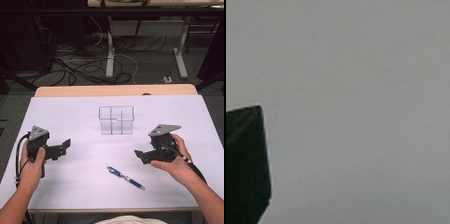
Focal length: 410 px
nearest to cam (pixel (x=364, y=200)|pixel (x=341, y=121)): pixel (x=364, y=200)
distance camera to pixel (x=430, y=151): 8 in
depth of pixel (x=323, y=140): 8 in
